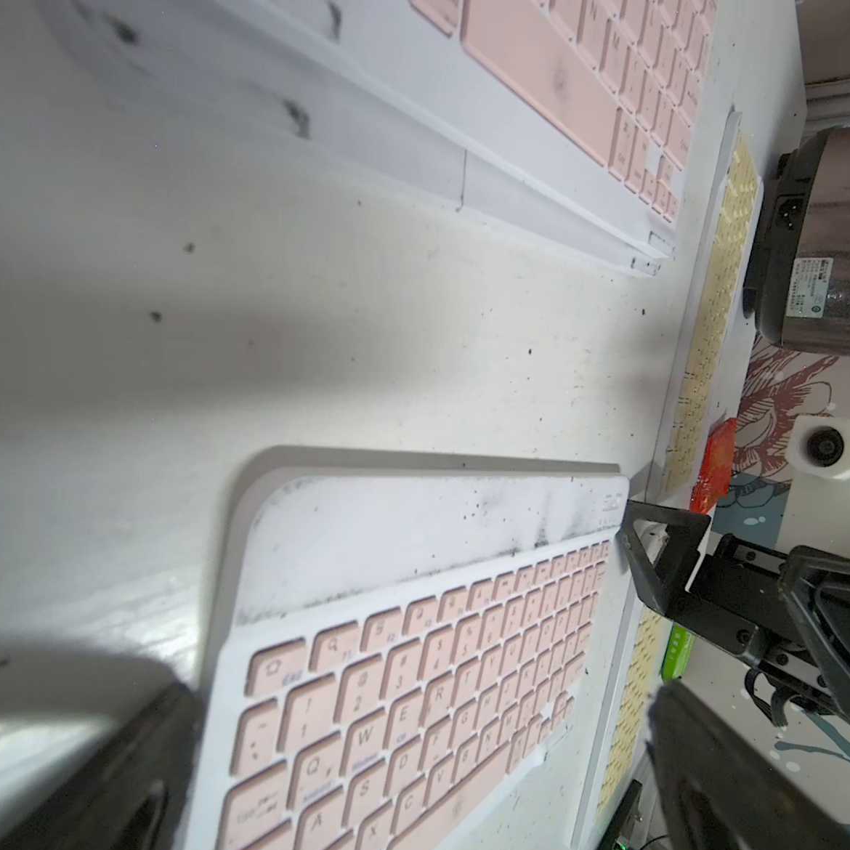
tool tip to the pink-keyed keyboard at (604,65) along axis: 11.3 cm
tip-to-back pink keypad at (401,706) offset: left: 0.5 cm, then down: 4.3 cm, then forward: 2.9 cm
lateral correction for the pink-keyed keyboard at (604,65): right: 5.5 cm
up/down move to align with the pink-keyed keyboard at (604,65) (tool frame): up: 11.2 cm
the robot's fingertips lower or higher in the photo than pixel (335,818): higher
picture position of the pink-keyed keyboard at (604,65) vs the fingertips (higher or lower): higher
